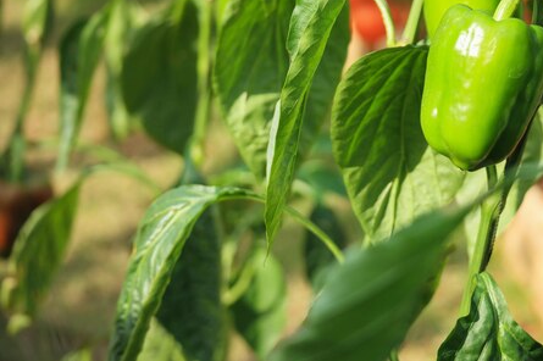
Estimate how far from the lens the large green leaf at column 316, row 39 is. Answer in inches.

Approximately 38.8 inches.

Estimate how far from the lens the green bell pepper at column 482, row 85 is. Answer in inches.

Approximately 38.7 inches.

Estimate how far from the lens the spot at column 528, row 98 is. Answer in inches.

Approximately 38.9 inches.

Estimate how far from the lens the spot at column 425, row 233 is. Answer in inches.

Approximately 31.6 inches.

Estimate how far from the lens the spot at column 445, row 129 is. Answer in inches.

Approximately 39.7 inches.

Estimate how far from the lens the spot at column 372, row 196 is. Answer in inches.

Approximately 43.9 inches.

